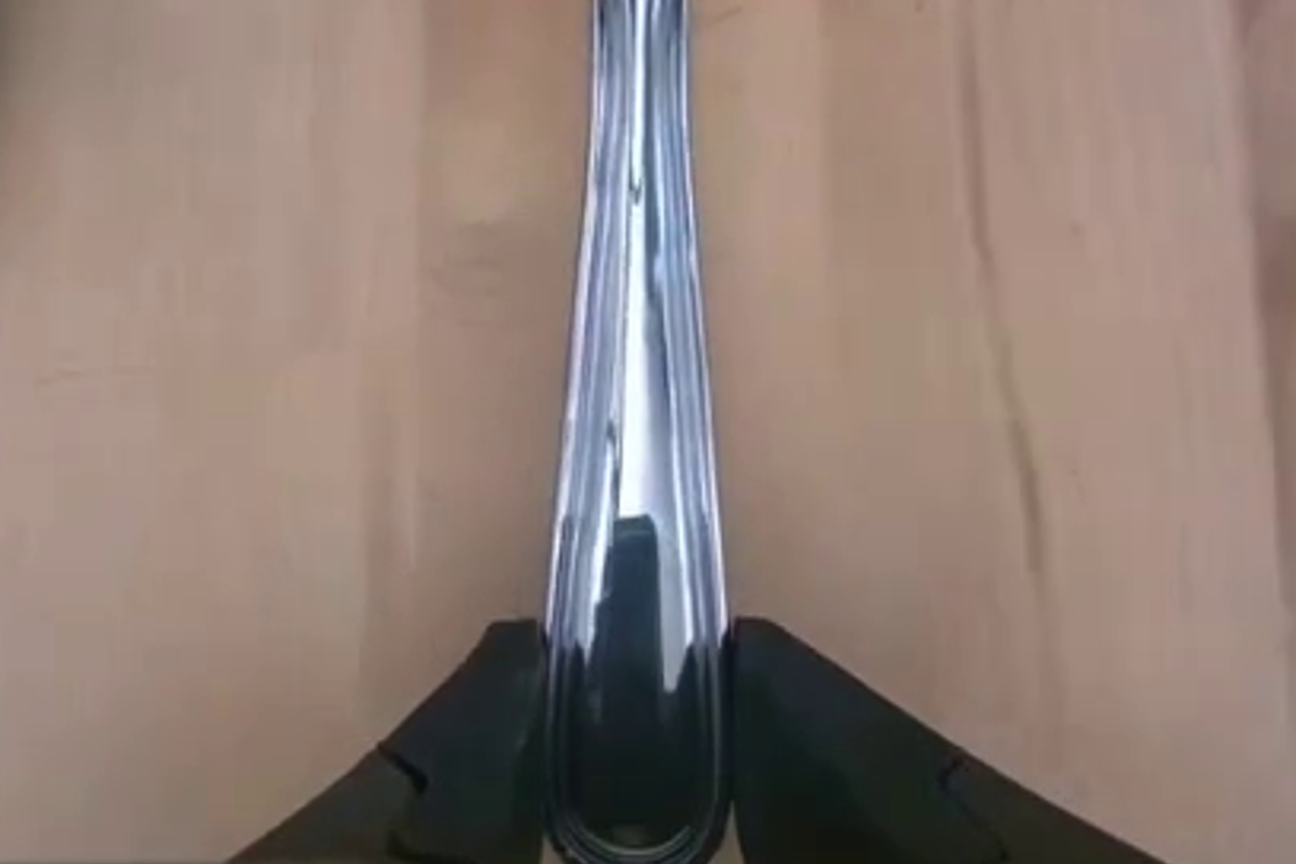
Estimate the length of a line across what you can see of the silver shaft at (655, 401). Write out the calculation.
True span ≈ 1.4 cm
Endpoints: (567, 401), (706, 401)
Span in pixels = 706 - 567 = 139 px
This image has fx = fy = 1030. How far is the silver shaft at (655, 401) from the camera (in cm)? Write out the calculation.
Depth = focal length · true span / span in pixels = 1030 · 1.4 / 139 = 10.4 cm
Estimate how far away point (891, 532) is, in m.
0.10
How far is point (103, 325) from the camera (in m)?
0.10
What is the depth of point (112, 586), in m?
0.10
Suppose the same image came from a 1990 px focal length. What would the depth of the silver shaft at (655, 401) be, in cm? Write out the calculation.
Depth = focal length · true span / span in pixels = 1990 · 1.4 / 139 = 20.0 cm
